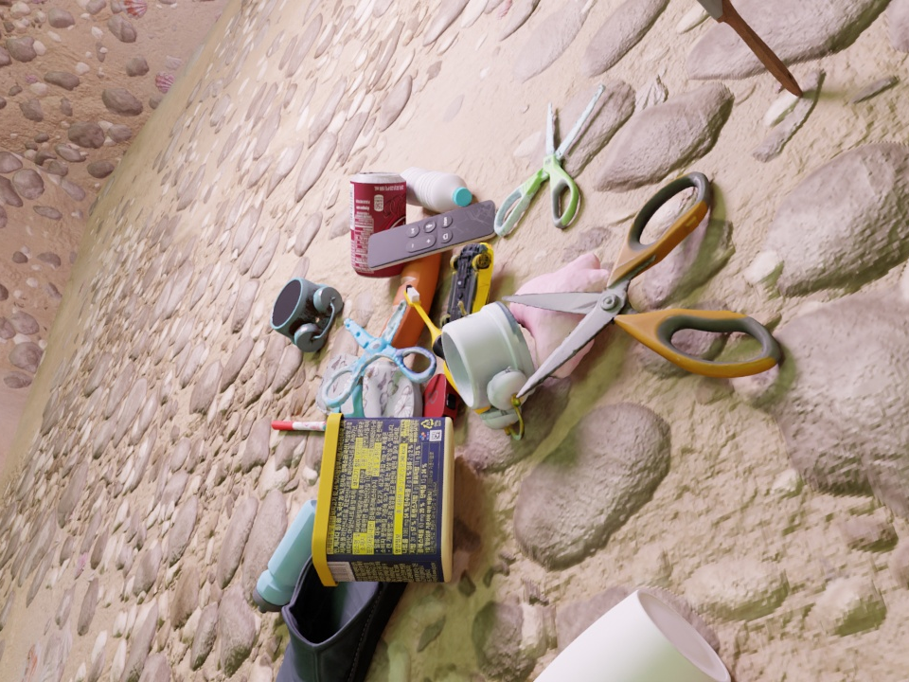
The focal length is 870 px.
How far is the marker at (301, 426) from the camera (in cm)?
104.0
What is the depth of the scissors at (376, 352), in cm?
84.7
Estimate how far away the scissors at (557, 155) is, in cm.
83.5
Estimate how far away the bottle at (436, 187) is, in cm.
96.7
